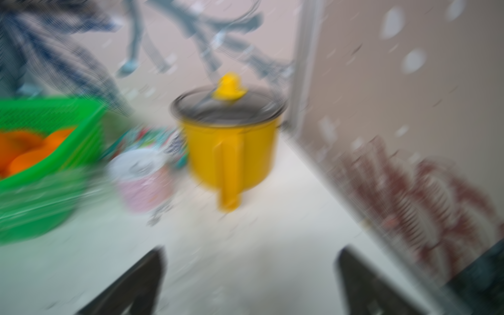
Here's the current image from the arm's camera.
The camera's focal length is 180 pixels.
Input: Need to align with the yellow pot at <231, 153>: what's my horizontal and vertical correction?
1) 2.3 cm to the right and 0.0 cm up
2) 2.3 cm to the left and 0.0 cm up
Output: 2
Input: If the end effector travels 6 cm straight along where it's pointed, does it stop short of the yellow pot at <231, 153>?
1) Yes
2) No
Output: 1
